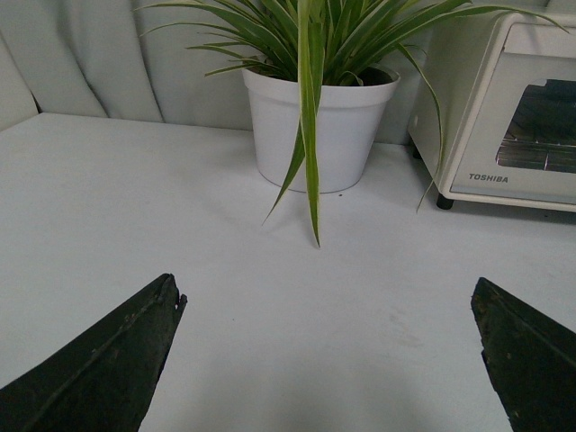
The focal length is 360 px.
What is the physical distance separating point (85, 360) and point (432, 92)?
1.385 ft

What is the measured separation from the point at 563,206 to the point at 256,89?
0.344 metres

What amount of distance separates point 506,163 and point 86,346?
1.310 feet

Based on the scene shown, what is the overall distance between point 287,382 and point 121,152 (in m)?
0.407

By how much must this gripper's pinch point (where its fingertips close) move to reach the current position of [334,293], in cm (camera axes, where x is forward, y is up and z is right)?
(19.2, -4.1, 2.8)

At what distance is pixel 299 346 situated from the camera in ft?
0.815

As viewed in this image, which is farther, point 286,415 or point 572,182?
point 572,182

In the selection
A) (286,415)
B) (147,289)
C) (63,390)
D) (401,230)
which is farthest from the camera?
(401,230)

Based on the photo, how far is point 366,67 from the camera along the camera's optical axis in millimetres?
429

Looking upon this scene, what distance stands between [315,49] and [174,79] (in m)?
0.330

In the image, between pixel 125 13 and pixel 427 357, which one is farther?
pixel 125 13

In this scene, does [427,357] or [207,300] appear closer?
[427,357]

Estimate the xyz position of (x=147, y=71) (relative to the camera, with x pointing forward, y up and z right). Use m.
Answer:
(0.542, 0.227, -0.213)

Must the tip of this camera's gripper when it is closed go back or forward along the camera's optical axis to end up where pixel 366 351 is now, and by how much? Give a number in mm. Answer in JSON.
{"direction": "forward", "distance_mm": 147}

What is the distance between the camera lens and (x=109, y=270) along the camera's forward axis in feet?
0.992

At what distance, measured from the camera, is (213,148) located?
527mm

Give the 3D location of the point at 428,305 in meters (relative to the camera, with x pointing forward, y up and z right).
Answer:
(0.289, -0.068, 0.114)

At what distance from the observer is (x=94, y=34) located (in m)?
0.507

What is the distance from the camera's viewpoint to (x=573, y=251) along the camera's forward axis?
36.5cm

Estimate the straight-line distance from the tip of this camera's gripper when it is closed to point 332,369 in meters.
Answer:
0.156

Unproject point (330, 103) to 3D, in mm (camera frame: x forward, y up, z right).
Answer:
(345, 113, 41)

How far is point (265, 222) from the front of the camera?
14.69 inches

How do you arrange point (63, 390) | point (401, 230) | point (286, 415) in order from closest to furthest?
point (63, 390)
point (286, 415)
point (401, 230)

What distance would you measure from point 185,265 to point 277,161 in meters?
0.168

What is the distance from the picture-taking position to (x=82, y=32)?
50.7 cm

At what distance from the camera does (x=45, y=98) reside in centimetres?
58.3

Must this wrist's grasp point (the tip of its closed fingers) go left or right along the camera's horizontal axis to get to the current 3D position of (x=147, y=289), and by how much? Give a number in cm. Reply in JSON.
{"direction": "left", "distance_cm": 4.5}
